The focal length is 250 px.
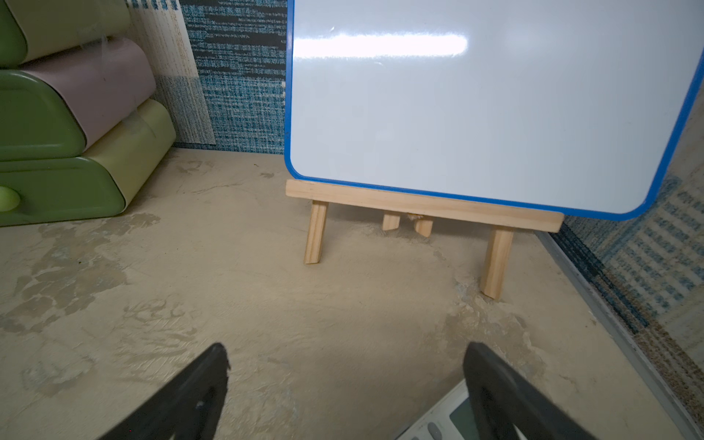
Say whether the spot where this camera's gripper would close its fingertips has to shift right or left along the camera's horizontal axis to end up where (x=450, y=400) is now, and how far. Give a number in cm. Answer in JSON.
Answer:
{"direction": "right", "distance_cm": 6.8}

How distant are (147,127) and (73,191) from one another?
12.6 cm

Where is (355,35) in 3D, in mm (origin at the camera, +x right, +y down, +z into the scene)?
(6, -132, 193)

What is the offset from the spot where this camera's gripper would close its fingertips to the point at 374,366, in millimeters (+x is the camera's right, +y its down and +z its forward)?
(20, 57, 98)

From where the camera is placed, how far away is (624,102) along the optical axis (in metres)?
0.18

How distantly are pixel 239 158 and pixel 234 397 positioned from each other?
35.3cm

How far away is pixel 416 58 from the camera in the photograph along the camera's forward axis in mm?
191

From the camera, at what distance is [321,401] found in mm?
175

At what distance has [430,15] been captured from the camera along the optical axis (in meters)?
0.18

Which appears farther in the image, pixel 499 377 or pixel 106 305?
pixel 106 305

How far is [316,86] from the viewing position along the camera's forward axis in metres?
0.21

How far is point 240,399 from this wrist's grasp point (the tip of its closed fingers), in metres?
0.13

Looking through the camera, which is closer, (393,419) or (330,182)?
(393,419)

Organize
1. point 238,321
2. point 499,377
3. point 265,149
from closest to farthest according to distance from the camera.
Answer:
point 499,377, point 238,321, point 265,149

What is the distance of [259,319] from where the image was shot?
0.22 m

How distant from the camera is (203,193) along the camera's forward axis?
0.35m

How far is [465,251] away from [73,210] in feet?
1.47

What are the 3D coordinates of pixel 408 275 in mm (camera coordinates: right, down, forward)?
(63, 56, 259)

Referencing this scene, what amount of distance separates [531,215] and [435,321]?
0.12 meters

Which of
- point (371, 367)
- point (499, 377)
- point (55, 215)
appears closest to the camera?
point (499, 377)

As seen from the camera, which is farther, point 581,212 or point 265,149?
point 265,149

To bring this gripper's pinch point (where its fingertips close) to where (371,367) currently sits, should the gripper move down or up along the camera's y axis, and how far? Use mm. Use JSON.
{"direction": "down", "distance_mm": 58}

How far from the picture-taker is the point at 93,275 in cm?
24.3

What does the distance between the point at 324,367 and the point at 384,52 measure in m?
0.23

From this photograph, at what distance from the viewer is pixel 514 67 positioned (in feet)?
0.60

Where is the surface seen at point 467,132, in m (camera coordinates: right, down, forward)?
(0.096, -0.064, 0.199)

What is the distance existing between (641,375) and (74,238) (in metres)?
0.56
